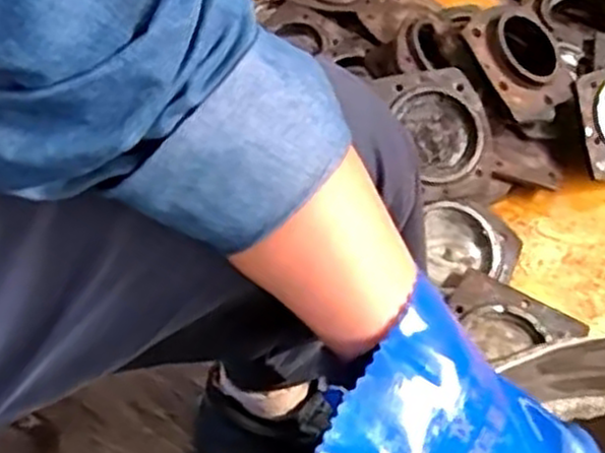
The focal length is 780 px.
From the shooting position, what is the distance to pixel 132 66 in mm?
297

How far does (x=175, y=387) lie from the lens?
2.840ft

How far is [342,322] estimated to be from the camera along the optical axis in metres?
0.353

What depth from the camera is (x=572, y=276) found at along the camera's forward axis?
96.0cm

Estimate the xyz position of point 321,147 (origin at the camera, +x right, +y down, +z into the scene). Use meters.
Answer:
(0.009, -0.037, 0.356)

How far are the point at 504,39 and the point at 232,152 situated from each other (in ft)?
2.551

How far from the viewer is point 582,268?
0.969 m

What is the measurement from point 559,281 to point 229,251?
2.217 feet

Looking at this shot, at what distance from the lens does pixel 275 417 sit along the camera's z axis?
2.398 feet

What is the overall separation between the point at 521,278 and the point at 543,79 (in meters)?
0.262

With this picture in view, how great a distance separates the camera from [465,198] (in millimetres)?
932

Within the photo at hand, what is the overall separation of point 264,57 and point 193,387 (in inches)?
22.88

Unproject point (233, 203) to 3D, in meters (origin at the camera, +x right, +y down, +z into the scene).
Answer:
(-0.031, -0.011, 0.352)

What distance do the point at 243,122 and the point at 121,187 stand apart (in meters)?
0.065

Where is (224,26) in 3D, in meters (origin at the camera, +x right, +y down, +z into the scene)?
(-0.033, -0.086, 0.331)

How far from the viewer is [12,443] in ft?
2.768

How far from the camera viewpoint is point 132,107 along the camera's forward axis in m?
0.320
